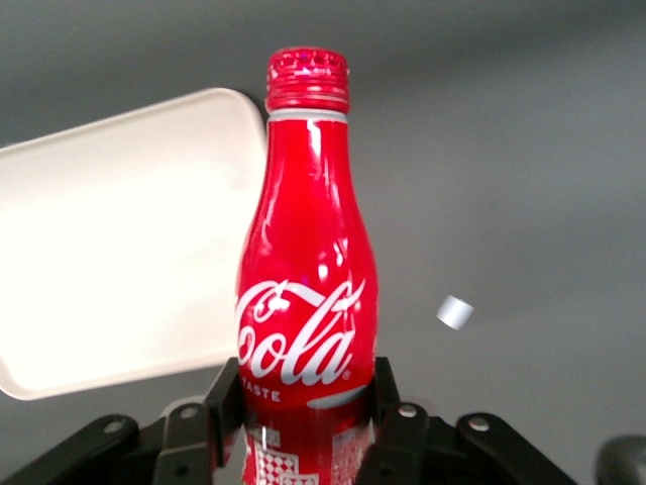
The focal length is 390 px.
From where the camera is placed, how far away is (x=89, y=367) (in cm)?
44.0

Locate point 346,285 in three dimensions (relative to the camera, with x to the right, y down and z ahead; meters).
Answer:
(0.006, 0.013, 0.117)

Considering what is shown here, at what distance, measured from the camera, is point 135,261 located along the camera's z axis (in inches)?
15.95

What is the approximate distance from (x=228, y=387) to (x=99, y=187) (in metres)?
0.344

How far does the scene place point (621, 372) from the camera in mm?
408

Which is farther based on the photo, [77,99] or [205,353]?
[205,353]

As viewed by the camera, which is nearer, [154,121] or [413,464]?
[413,464]

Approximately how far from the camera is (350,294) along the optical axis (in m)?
0.118

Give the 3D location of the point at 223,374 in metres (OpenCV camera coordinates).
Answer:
(-0.036, 0.045, 0.134)

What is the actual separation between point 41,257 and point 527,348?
20.58 inches

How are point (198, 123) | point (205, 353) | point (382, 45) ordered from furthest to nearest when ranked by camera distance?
1. point (205, 353)
2. point (198, 123)
3. point (382, 45)

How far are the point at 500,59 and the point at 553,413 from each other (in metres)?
0.373

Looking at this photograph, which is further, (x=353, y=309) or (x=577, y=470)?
(x=577, y=470)

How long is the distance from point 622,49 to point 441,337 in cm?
30.9

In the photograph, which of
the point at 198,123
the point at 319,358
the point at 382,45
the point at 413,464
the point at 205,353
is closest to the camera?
the point at 413,464

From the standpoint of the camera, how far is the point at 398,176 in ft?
1.215

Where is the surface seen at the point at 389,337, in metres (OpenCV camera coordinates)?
(0.065, 0.101, 0.411)

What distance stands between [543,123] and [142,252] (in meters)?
0.409

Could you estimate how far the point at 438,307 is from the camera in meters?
0.400

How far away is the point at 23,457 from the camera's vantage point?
18.76 inches

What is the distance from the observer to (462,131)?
35.7 centimetres

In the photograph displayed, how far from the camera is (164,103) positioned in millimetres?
364

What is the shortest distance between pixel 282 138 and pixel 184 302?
0.338m
